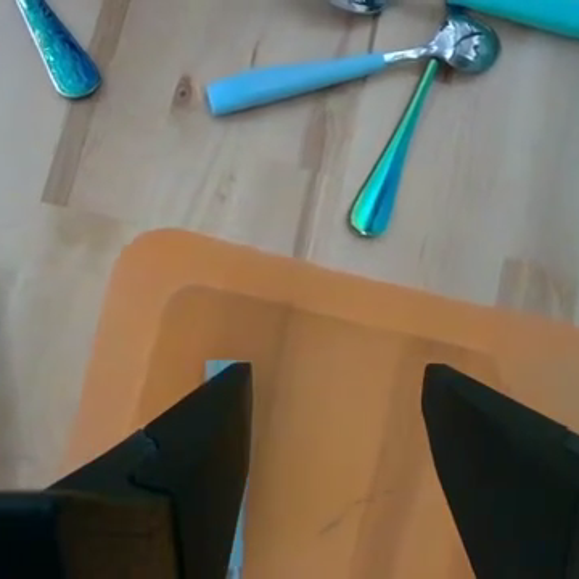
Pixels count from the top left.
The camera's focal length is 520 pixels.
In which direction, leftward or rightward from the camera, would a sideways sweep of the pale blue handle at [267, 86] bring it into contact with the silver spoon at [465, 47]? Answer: rightward
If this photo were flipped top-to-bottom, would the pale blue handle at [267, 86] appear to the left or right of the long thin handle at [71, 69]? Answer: right
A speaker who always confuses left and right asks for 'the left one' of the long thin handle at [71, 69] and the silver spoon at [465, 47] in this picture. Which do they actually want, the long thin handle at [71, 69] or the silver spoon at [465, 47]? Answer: the silver spoon
